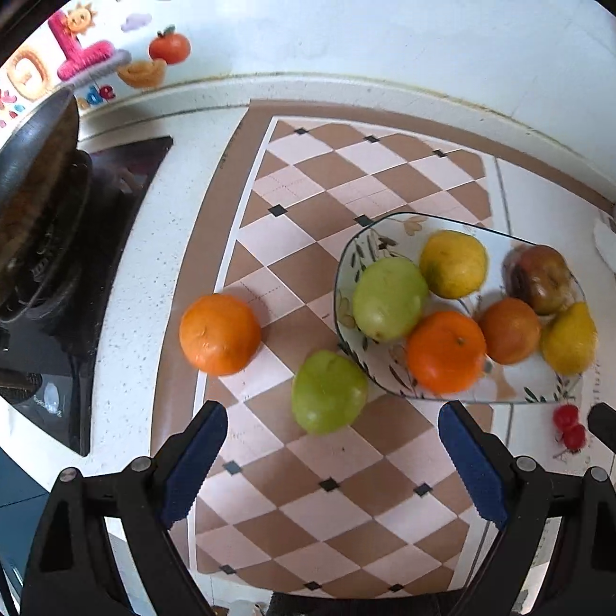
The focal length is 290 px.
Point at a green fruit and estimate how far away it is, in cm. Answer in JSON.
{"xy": [330, 392], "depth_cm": 18.6}
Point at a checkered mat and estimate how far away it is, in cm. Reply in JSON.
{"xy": [330, 512], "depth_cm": 21.1}
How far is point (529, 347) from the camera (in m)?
0.186
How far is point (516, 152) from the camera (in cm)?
29.9
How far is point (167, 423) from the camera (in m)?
0.221
